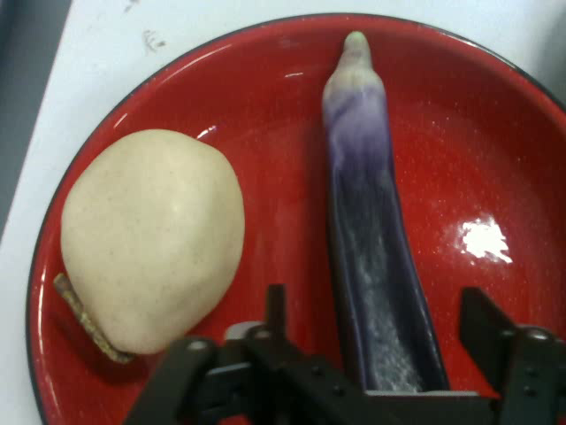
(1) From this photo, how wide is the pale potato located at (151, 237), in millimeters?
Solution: It's about 84 mm across.
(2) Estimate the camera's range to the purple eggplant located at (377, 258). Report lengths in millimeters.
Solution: Maybe 208 mm.
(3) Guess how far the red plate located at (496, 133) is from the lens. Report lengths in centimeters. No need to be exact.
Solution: 24 cm from the camera.
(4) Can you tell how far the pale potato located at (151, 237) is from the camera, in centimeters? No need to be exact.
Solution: Looks like 19 cm.
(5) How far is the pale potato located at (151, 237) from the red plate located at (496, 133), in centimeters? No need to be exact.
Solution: About 15 cm, straight-line.
